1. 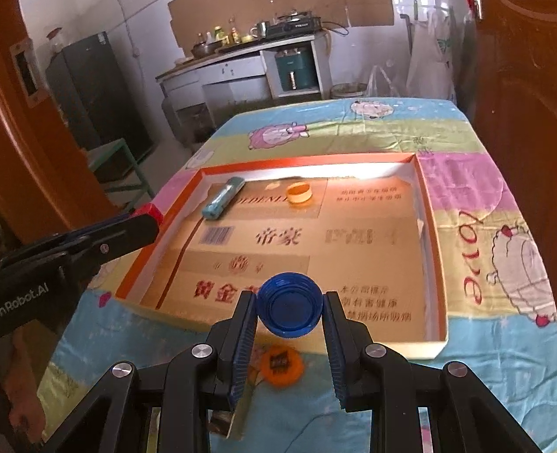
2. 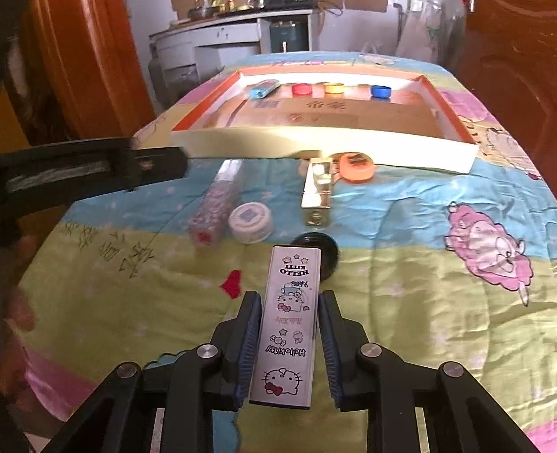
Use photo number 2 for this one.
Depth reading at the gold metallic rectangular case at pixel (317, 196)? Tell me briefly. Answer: Roughly 7 inches from the viewpoint.
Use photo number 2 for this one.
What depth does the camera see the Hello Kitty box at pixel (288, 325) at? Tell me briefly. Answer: Roughly 4 inches from the viewpoint.
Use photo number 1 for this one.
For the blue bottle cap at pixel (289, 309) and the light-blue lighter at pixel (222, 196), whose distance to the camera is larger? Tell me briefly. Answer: The light-blue lighter.
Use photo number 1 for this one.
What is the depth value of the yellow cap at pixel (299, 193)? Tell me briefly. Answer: Close to 12 inches.
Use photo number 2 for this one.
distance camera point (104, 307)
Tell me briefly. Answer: About 6 inches.
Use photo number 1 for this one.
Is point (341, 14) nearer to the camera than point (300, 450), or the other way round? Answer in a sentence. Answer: It's point (300, 450).
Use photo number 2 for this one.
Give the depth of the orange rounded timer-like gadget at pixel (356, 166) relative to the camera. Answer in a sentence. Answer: Its depth is about 8 inches.
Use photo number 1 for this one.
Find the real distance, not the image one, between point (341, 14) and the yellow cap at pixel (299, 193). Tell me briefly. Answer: Best guess: 76 inches.
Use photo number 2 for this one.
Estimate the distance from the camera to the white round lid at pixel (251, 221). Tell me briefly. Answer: 7 inches from the camera.
